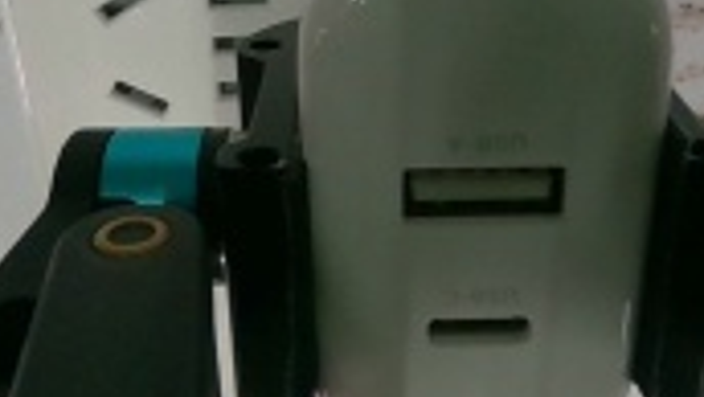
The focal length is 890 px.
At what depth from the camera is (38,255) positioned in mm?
81

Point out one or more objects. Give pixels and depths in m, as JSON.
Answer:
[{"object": "white charger block", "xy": [485, 198], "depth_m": 0.081}]

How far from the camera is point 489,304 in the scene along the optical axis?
8.6cm

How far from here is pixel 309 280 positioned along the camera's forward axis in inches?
3.41

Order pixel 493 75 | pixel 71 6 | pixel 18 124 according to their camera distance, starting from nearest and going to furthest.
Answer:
pixel 493 75, pixel 71 6, pixel 18 124

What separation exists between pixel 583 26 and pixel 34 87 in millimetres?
76

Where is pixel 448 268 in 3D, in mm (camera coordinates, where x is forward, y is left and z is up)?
(84, -9, -6)

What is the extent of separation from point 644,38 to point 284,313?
41 millimetres

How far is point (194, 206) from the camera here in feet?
0.282

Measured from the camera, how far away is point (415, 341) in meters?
0.088

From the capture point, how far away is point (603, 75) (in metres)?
0.075

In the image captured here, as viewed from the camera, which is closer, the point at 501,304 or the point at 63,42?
the point at 501,304

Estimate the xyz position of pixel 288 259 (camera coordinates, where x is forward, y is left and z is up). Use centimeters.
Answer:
(8.3, 0.6, -0.5)

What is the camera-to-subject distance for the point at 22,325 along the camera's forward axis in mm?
77

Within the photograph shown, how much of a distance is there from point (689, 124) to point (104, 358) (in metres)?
0.058

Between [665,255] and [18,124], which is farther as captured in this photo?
[18,124]

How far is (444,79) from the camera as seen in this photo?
0.074 metres
